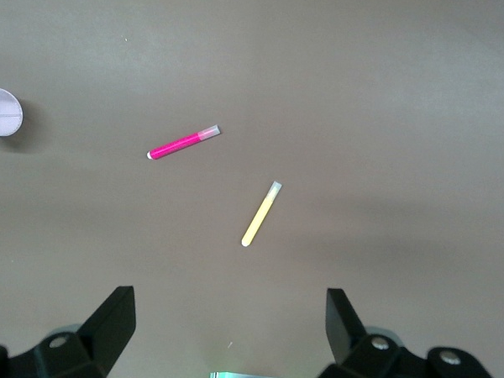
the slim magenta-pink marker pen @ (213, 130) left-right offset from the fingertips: 58mm left
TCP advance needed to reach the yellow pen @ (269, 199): 419mm
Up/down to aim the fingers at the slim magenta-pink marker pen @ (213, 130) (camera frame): up
